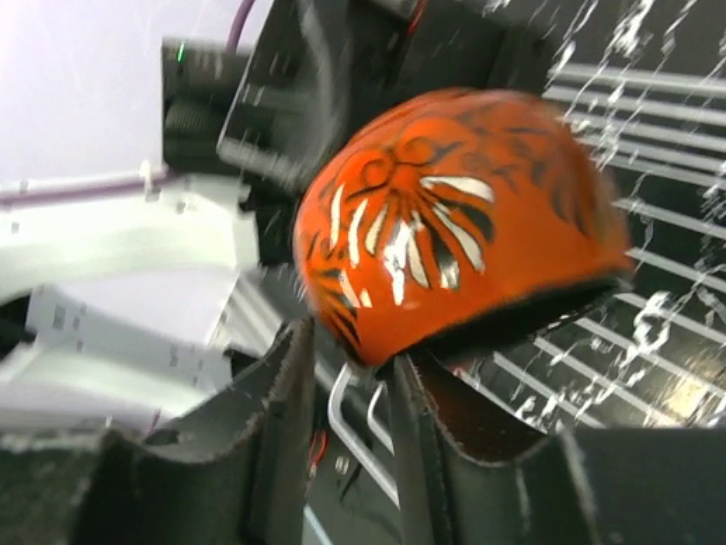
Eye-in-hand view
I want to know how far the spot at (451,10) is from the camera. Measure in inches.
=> about 9.1 inches
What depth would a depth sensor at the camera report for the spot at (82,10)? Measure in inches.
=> about 24.5 inches
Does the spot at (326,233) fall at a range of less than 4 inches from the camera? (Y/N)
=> N
